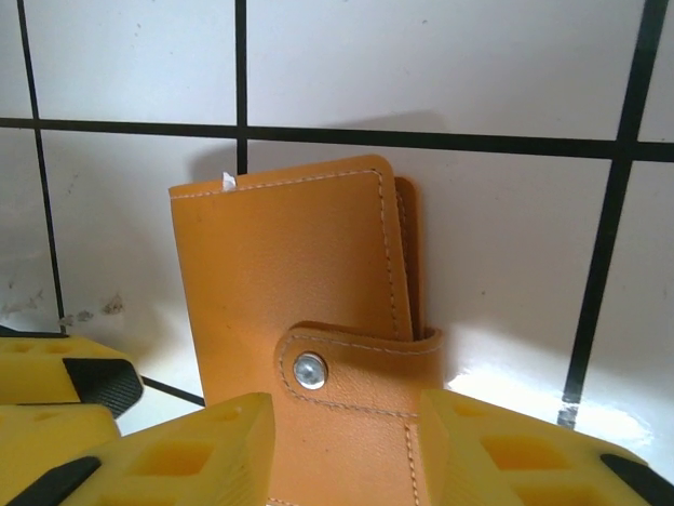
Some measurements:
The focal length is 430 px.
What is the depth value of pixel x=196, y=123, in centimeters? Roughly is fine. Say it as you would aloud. fourteen centimetres
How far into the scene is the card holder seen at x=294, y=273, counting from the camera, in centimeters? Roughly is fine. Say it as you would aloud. eleven centimetres
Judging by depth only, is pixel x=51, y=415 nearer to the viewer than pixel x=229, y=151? yes
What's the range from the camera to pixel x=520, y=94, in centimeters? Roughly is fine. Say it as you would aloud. ten centimetres
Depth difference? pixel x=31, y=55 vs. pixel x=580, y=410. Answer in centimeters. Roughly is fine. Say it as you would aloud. five centimetres
